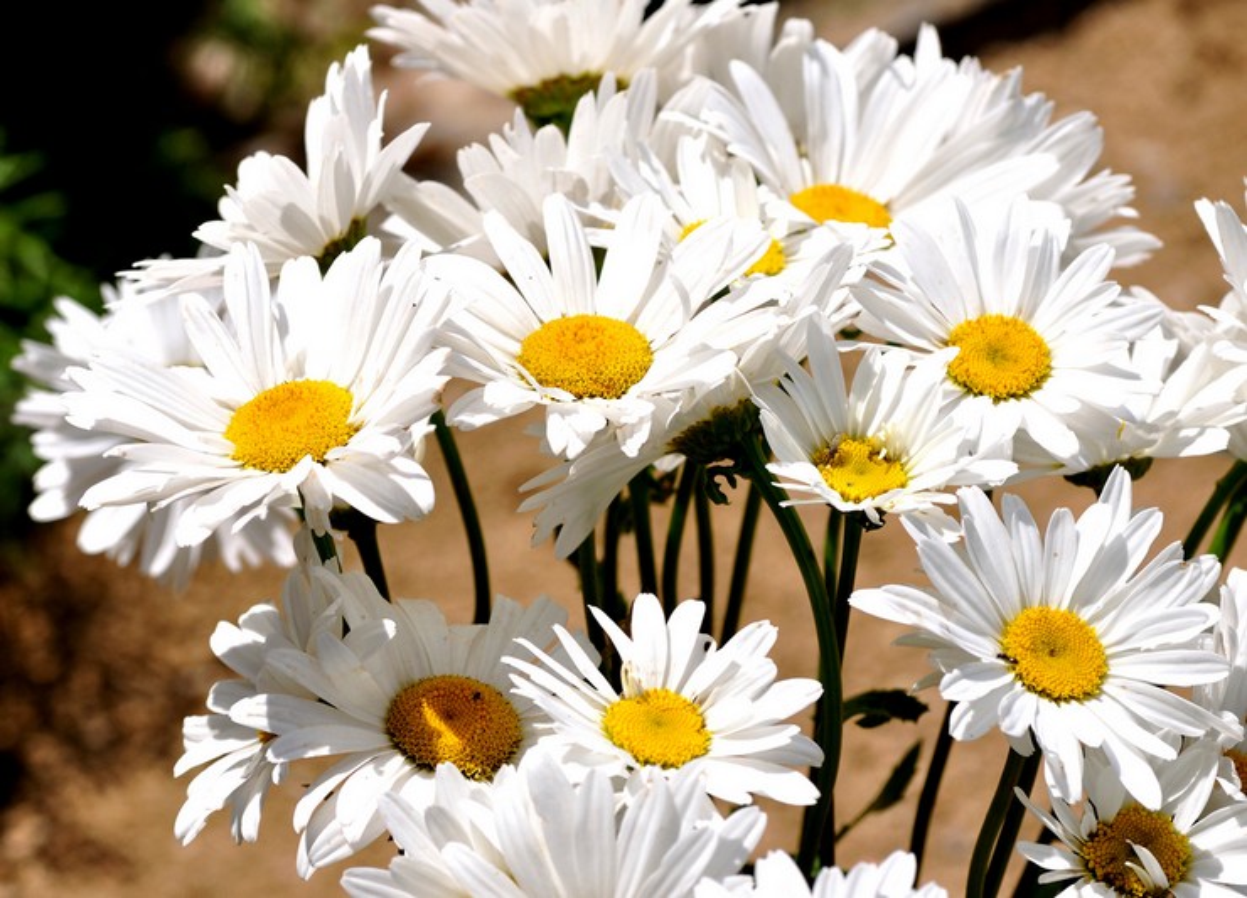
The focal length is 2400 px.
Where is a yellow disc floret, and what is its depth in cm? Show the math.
Pixel: (587, 356)
Edge pixels: (519, 352), (652, 359)
Apparent span = √((652 − 519)² + (359 − 352)²) = 133 px
Physical span ≈ 2.7 cm
Depth = focal length × physical span ÷ apparent span = 2400 × 2.7 ÷ 133 = 48.7 cm
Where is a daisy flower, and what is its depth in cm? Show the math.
Pixel: (558, 836)
Edge pixels: (342, 876), (764, 826)
Apparent span = √((764 − 342)² + (876 − 826)²) = 425 px
Physical span ≈ 7.4 cm
Depth = focal length × physical span ÷ apparent span = 2400 × 7.4 ÷ 425 = 41.8 cm
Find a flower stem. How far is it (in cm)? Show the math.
Pixel: (467, 516)
Edge pixels: (440, 410), (487, 619)
Apparent span = √((487 − 440)² + (619 − 410)²) = 214 px
Physical span ≈ 4.8 cm
Depth = focal length × physical span ÷ apparent span = 2400 × 4.8 ÷ 214 = 53.8 cm
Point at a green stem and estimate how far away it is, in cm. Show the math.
Pixel: (826, 662)
Edge pixels: (755, 437), (833, 861)
Apparent span = √((833 − 755)² + (861 − 437)²) = 431 px
Physical span ≈ 8.5 cm
Depth = focal length × physical span ÷ apparent span = 2400 × 8.5 ÷ 431 = 47.3 cm
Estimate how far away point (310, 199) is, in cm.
50.7
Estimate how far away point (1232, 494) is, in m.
0.524
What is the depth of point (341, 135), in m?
0.504
